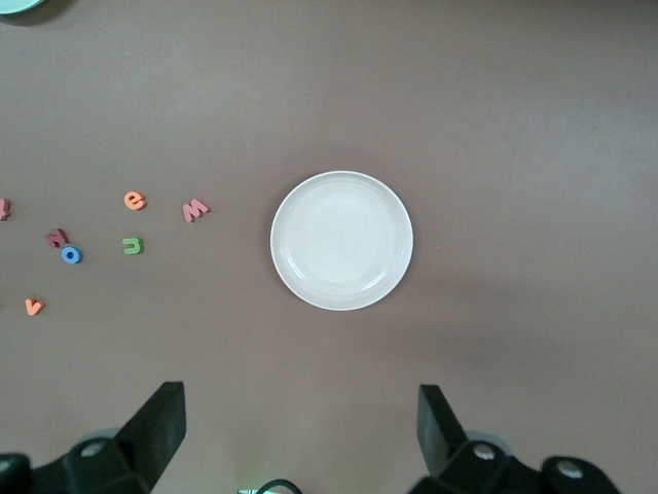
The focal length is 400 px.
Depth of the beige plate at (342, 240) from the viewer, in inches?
22.6 in.

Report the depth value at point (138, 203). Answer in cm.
56.5 cm.

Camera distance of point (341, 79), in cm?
53.2 cm.

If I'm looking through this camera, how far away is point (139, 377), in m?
0.628 m.

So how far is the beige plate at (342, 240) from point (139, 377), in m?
0.392 m.

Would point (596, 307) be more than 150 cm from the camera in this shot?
No.

